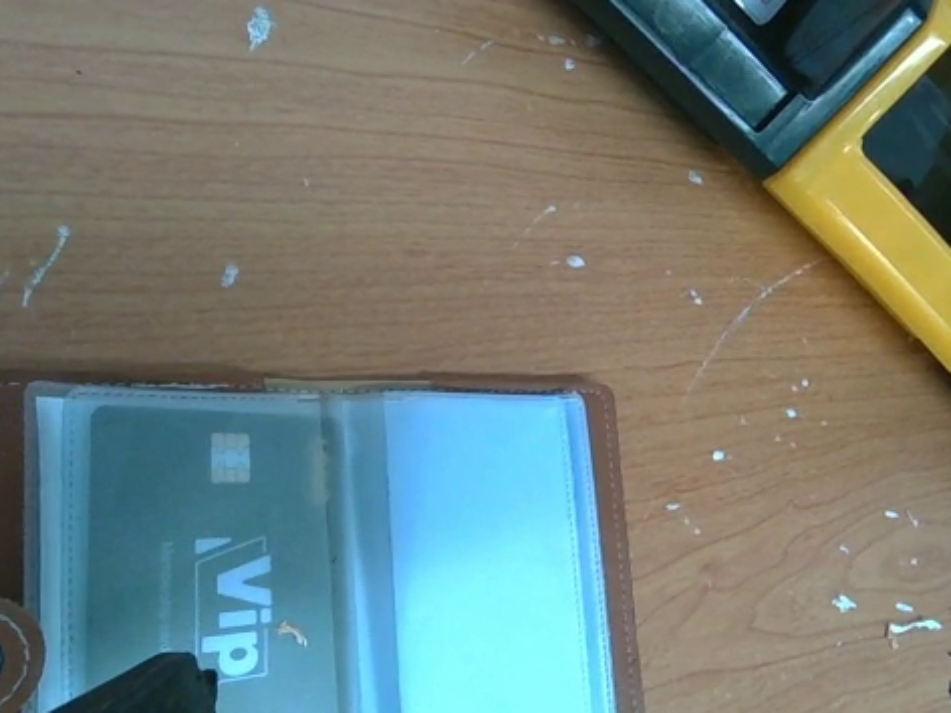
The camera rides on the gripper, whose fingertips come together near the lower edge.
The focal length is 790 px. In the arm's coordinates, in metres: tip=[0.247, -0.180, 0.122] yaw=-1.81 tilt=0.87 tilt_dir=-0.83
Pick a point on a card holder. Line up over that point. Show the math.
Card holder: pixel (313, 603)
Where the gripper would land: (334, 663)
Gap right in the picture ≈ -0.006 m
Gap up in the picture ≈ 0.013 m
Picture right, in the arm's axes = (cos(yaw), sin(yaw)) = (cos(-1.81), sin(-1.81)) = (-0.237, -0.972)
Picture up, in the arm's axes = (-sin(yaw), cos(yaw)) = (0.972, -0.237)
Move = gap right * picture right + gap up * picture up = -0.006 * (-0.237, -0.972) + 0.013 * (0.972, -0.237) = (0.014, 0.003) m
Target = tip + move = (0.247, -0.180) + (0.014, 0.003) = (0.261, -0.177) m
Distance to move = sqrt(0.014^2 + 0.003^2) = 0.014 m
Lined up to begin with (within 0.02 m)? 0.014 < 0.02, so yes
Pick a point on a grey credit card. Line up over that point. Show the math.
Grey credit card: pixel (202, 583)
Where the gripper would land: (334, 663)
Gap right in the picture ≈ -0.030 m
Gap up in the picture ≈ 0.016 m
Picture right, in the arm's axes = (cos(yaw), sin(yaw)) = (cos(-1.81), sin(-1.81)) = (-0.237, -0.972)
Picture up, in the arm's axes = (-sin(yaw), cos(yaw)) = (0.972, -0.237)
Move = gap right * picture right + gap up * picture up = -0.030 * (-0.237, -0.972) + 0.016 * (0.972, -0.237) = (0.023, 0.025) m
Target = tip + move = (0.247, -0.180) + (0.023, 0.025) = (0.270, -0.155) m
Distance to move = sqrt(0.023^2 + 0.025^2) = 0.034 m
Lined up to begin with (within 0.02 m)? 0.034 >= 0.02, so no
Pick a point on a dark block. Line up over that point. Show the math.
Dark block: pixel (927, 129)
Where the gripper would land: (334, 663)
Gap right in the picture ≈ 0.243 m
Gap up in the picture ≈ 0.217 m
Picture right, in the arm's axes = (cos(yaw), sin(yaw)) = (cos(-1.81), sin(-1.81)) = (-0.237, -0.972)
Picture up, in the arm's axes = (-sin(yaw), cos(yaw)) = (0.972, -0.237)
Move = gap right * picture right + gap up * picture up = 0.243 * (-0.237, -0.972) + 0.217 * (0.972, -0.237) = (0.153, -0.288) m
Target = tip + move = (0.247, -0.180) + (0.153, -0.288) = (0.400, -0.468) m
Distance to move = sqrt(0.153^2 + (-0.288)^2) = 0.326 m
Lined up to begin with (within 0.02 m)? 0.326 >= 0.02, so no
